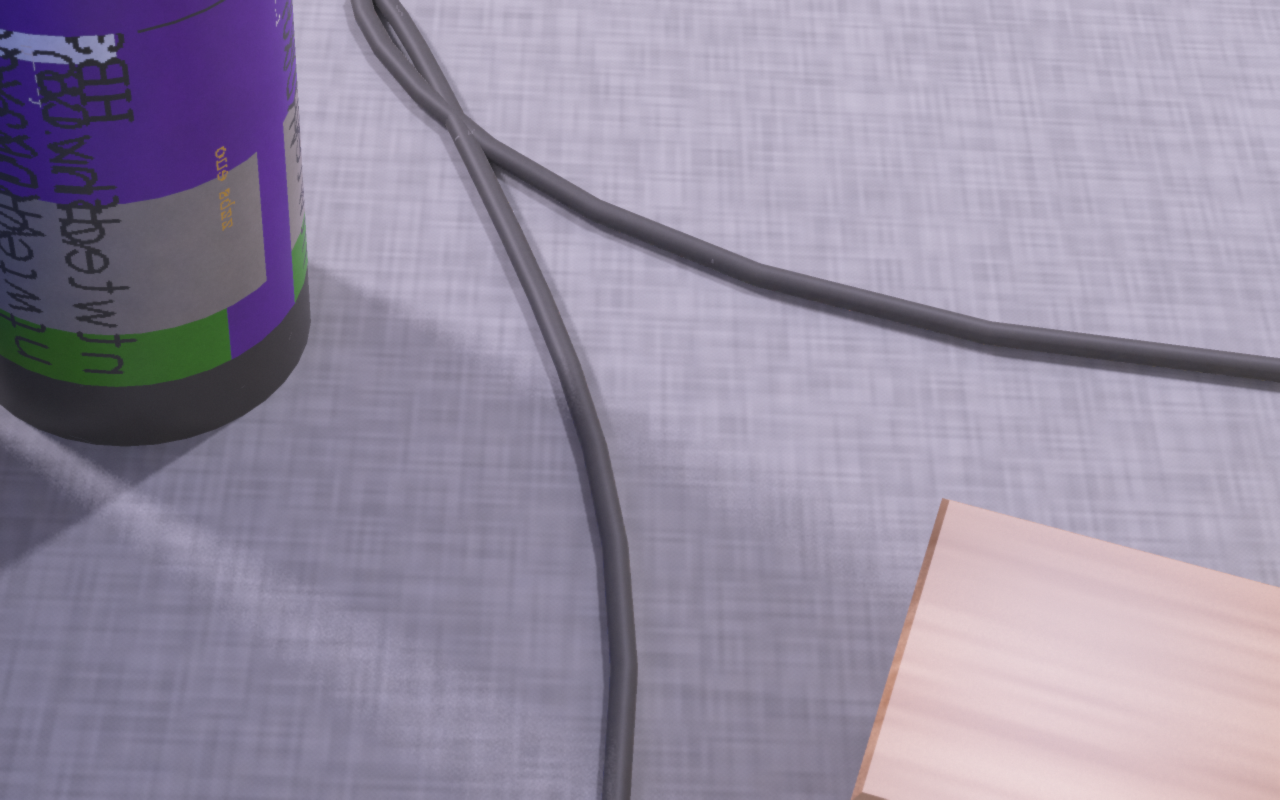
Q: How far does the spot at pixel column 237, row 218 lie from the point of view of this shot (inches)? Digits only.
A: 15.6
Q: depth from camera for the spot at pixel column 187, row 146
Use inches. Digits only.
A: 14.9
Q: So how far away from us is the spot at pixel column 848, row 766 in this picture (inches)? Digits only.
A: 15.1
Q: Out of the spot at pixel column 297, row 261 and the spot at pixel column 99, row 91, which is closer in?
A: spot at pixel column 99, row 91
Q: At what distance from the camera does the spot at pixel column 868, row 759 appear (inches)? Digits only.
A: 12.5
